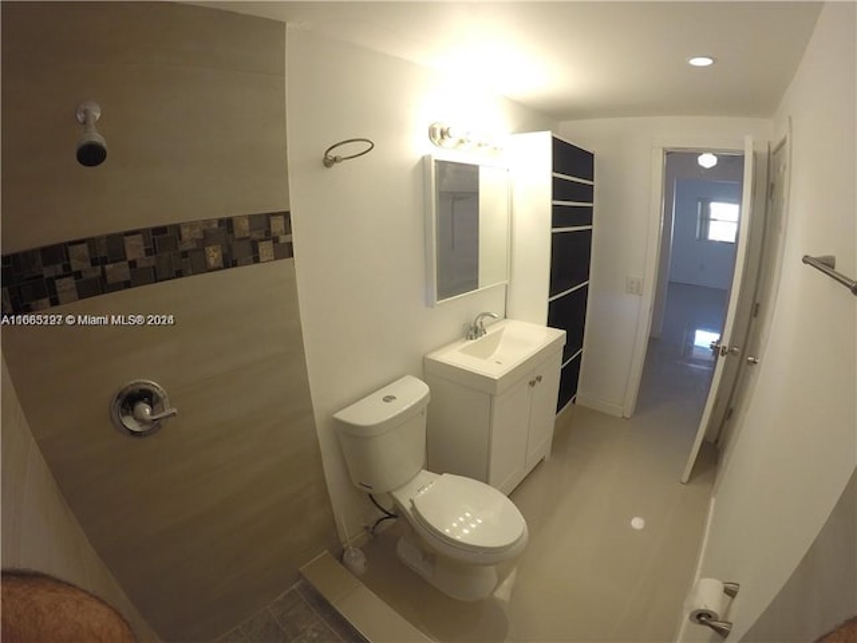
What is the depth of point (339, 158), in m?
1.472
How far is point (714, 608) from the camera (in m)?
0.877
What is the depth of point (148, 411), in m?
1.160
